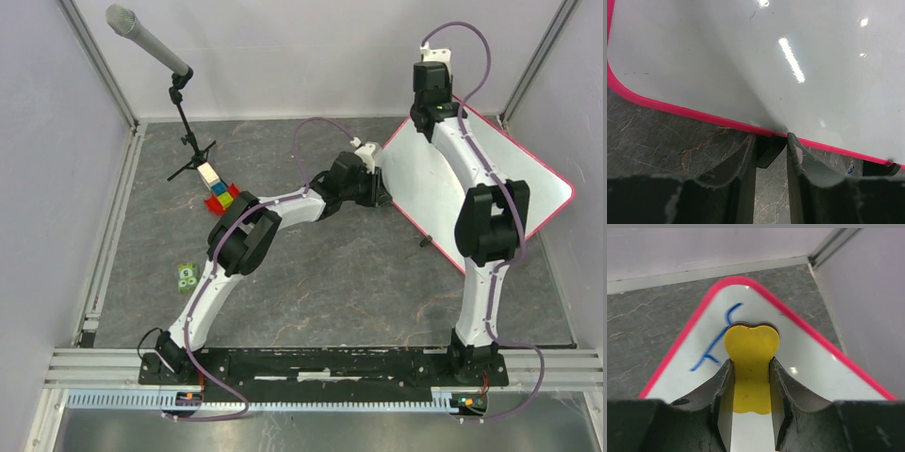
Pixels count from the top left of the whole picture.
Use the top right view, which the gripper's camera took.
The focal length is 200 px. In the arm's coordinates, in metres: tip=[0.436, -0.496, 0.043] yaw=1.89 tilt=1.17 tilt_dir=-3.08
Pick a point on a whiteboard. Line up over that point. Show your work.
Whiteboard: at (806, 60)
Going straight down, the gripper lands at: (771, 137)
Offset right in the picture ≈ 0.020 m
Offset up in the picture ≈ 0.058 m
Picture right, in the arm's axes = (cos(yaw), sin(yaw)) = (cos(1.89), sin(1.89)) = (-0.314, 0.949)
Picture up, in the arm's axes = (-sin(yaw), cos(yaw)) = (-0.949, -0.314)
Move = offset right · picture right + offset up · picture up = 0.020 · (-0.314, 0.949) + 0.058 · (-0.949, -0.314) = (-0.061, 0.001) m
Goal = tip + move = (0.436, -0.496) + (-0.061, 0.001) = (0.375, -0.495) m
Distance to move = √((-0.061)² + 0.001²) = 0.061 m
Lined up to begin with (within 0.02 m)? 0.061 ≥ 0.02, so no
